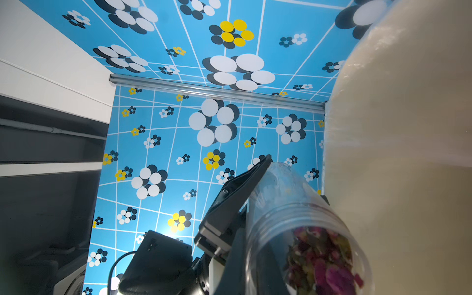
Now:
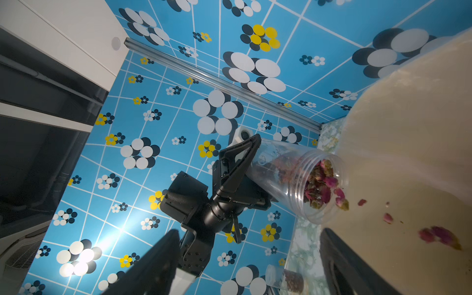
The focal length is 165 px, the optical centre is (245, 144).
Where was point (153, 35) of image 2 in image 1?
[132, 64]
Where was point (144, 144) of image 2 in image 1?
[152, 172]
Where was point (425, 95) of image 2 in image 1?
[421, 49]
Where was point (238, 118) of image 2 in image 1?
[236, 121]
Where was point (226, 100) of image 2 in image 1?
[219, 106]
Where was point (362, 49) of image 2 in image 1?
[344, 10]
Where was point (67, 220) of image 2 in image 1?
[100, 260]
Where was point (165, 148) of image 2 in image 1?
[172, 170]
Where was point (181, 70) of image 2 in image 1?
[169, 89]
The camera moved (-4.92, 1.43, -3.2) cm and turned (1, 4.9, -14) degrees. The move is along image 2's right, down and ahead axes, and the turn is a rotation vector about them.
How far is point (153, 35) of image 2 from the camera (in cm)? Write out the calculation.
In image 1: (132, 64)
Lens distortion: small, but non-square pixels can throw off triangulation
Depth by eye ≈ 62.0 cm
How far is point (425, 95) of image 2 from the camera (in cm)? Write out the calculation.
In image 1: (421, 49)
Lens distortion: small, but non-square pixels can throw off triangulation
Depth by eye ≈ 16.0 cm
